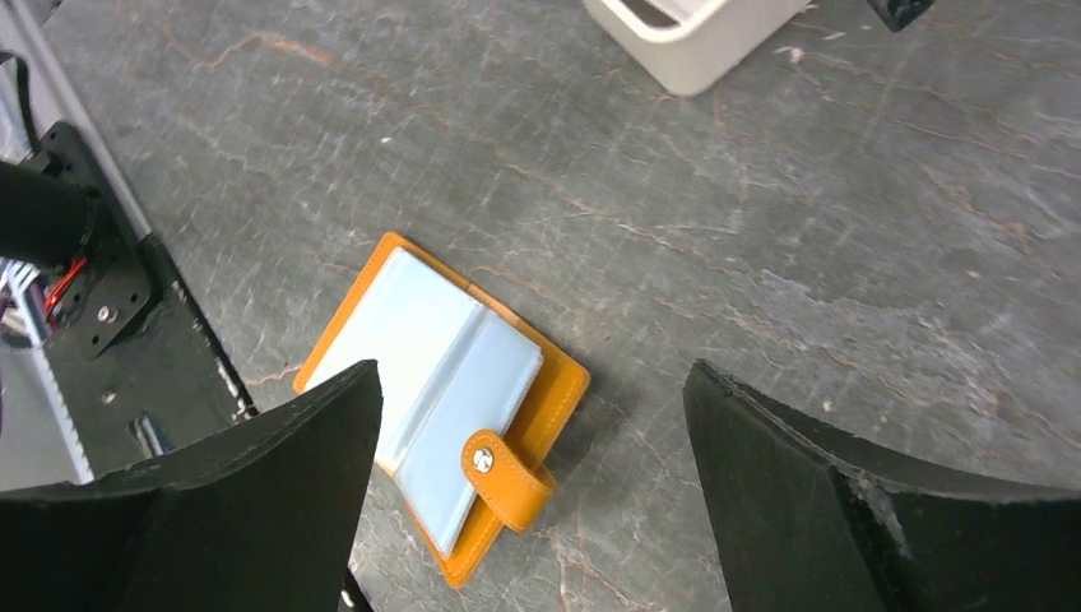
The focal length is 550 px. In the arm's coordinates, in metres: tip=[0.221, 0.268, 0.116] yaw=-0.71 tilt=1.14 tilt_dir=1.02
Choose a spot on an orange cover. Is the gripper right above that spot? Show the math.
Orange cover: pixel (561, 381)
Where the gripper would land: (589, 388)
Offset right in the image ≈ -0.013 m
Offset up in the image ≈ 0.002 m
Image right, in the arm's axes = (cos(yaw), sin(yaw)) = (cos(-0.71), sin(-0.71)) = (0.758, -0.652)
Image up, in the arm's axes = (-sin(yaw), cos(yaw)) = (0.652, 0.758)
Move = offset right × image right + offset up × image up = -0.013 × (0.758, -0.652) + 0.002 × (0.652, 0.758) = (-0.009, 0.010) m
Target = tip + move = (0.221, 0.268) + (-0.009, 0.010) = (0.212, 0.278) m
Distance to move = √((-0.009)² + 0.010²) = 0.013 m
Lined up (within 0.02 m)? 0.013 < 0.02, so yes
